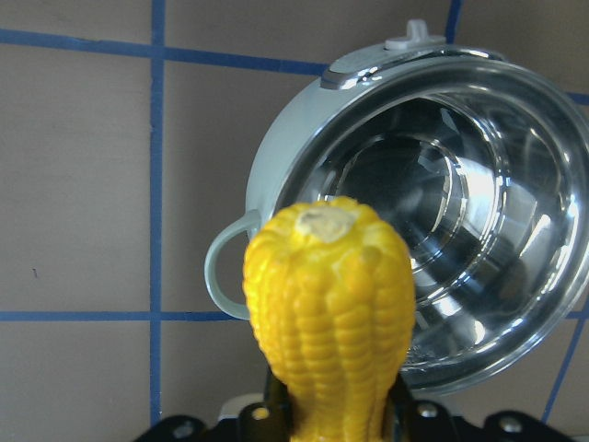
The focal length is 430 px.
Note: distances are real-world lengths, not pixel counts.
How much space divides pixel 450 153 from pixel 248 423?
316 mm

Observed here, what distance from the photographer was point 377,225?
0.116 m

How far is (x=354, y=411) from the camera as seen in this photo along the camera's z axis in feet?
0.409

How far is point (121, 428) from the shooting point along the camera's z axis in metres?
0.449

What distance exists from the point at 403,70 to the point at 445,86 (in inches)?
1.16

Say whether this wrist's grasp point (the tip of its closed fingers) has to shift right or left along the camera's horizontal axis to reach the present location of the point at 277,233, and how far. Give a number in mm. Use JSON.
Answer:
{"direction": "left", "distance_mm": 18}

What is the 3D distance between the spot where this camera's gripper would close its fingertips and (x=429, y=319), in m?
0.239

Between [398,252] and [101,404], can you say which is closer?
[398,252]

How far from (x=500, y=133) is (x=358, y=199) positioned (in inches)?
4.85

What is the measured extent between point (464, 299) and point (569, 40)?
0.830ft

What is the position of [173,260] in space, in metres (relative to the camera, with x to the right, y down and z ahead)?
(-0.116, 0.037, 0.394)

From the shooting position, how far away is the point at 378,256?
0.354 feet

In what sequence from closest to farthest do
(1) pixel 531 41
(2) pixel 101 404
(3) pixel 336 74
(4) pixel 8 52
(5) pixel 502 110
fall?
(3) pixel 336 74 → (5) pixel 502 110 → (4) pixel 8 52 → (1) pixel 531 41 → (2) pixel 101 404

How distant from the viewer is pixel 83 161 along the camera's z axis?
0.352 m

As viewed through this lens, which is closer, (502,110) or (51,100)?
(502,110)

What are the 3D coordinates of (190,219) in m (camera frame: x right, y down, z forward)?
(-0.098, -0.001, 0.383)

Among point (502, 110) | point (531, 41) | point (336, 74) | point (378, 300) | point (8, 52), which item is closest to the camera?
point (378, 300)

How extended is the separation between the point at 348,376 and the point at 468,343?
267mm

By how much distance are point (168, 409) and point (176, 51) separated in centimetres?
35.5

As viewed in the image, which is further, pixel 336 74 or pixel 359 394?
pixel 336 74

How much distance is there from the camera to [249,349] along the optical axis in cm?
44.0

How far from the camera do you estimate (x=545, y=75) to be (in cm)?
38.9

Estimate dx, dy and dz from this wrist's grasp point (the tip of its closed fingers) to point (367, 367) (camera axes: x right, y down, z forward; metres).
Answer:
(0.007, -0.018, -0.043)

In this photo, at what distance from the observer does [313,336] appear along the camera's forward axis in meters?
0.110

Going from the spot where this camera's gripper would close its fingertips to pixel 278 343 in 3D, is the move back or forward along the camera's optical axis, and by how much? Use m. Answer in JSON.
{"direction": "back", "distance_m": 0.045}

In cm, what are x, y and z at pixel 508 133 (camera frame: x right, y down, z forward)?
(15.8, -6.6, 32.0)

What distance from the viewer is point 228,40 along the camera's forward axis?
1.111 ft
